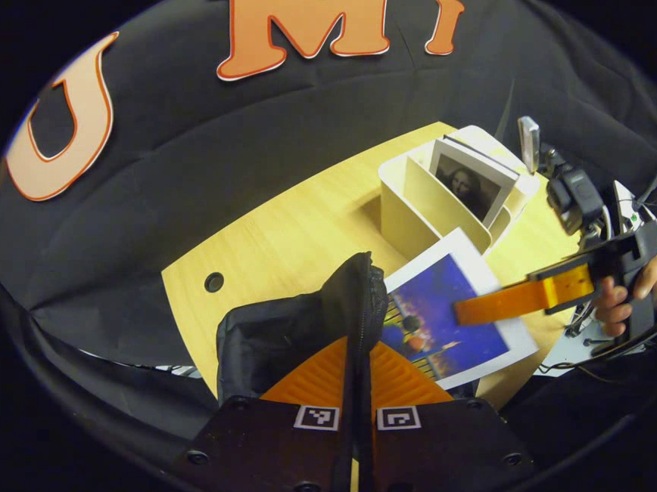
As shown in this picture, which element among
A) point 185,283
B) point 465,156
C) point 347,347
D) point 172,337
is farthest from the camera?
point 172,337

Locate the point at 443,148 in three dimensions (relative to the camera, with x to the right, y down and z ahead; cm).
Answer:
(20.8, -20.6, 37.5)

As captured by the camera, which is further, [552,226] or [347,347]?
[552,226]

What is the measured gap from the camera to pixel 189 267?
59.5 centimetres

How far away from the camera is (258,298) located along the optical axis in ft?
1.703

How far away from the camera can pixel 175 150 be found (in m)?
0.365

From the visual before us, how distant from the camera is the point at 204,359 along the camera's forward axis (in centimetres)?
45.3

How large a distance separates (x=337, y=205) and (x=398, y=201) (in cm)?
25.2

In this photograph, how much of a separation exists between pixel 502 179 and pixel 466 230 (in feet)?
0.450

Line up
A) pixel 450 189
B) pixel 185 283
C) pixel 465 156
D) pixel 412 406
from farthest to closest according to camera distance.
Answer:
pixel 185 283 → pixel 450 189 → pixel 465 156 → pixel 412 406

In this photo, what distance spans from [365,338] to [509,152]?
0.613m

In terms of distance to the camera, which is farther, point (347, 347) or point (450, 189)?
point (450, 189)

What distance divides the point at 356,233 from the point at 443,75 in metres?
0.628

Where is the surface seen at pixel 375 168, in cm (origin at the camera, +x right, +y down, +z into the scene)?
(13.8, -27.0, 69.0)

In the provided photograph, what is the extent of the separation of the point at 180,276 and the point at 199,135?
42.7 centimetres

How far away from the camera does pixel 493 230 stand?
1.417 ft

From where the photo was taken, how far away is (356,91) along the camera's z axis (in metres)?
0.480

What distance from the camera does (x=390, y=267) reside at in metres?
0.515

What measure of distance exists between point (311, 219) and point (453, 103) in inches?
26.55

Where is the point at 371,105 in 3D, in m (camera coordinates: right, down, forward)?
(0.107, -0.438, 0.551)

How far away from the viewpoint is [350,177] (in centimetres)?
68.4

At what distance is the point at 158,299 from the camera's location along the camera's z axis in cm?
61.3

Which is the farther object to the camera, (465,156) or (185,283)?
(185,283)
